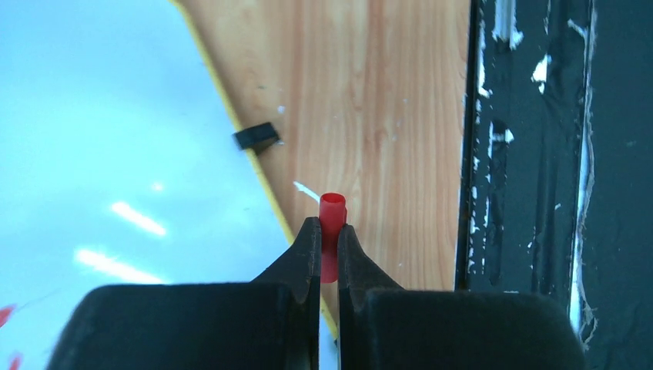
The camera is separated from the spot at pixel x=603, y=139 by twenty centimetres.
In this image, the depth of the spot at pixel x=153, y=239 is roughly nineteen centimetres.
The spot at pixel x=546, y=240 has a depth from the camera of twenty-one centimetres.
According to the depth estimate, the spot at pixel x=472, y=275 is twenty-three centimetres from the camera.
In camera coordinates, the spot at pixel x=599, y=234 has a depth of twenty centimetres.
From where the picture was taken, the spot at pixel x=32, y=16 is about twenty centimetres away.
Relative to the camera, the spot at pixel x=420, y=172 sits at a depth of twenty-four centimetres.
